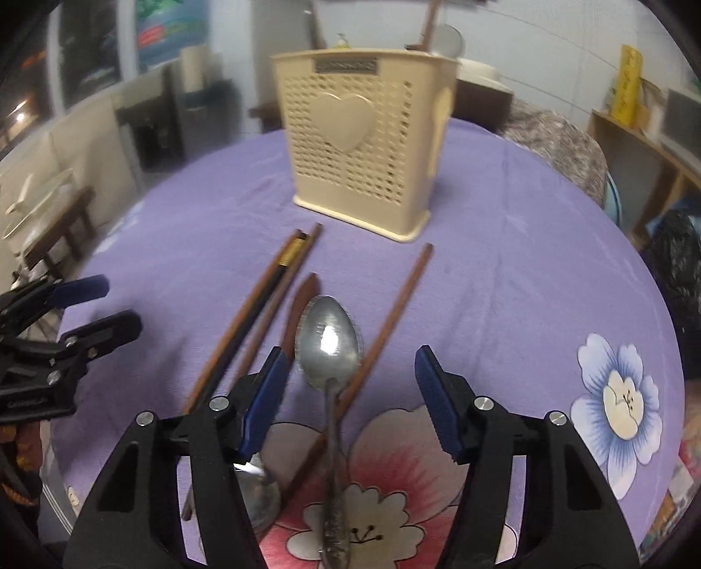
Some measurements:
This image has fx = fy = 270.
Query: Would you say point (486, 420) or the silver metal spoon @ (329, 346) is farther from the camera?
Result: The silver metal spoon @ (329, 346)
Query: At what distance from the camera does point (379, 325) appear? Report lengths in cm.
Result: 17.3 centimetres
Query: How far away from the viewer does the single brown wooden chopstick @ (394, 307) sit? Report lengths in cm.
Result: 18.2 centimetres
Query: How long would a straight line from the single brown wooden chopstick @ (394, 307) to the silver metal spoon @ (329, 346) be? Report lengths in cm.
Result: 5.8 centimetres
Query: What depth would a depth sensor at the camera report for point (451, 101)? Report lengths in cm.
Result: 16.3 centimetres
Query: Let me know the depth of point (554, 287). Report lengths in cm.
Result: 19.2 centimetres
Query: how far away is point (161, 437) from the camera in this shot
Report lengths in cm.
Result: 5.7 centimetres
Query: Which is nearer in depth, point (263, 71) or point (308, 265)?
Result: Point (308, 265)
